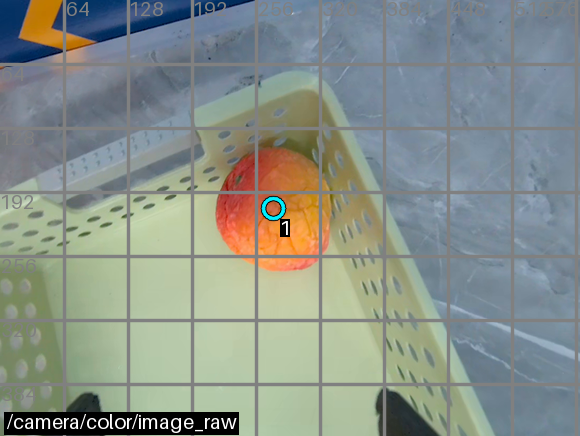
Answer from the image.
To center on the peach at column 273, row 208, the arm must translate right.
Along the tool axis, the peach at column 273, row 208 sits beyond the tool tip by 3.8 in.
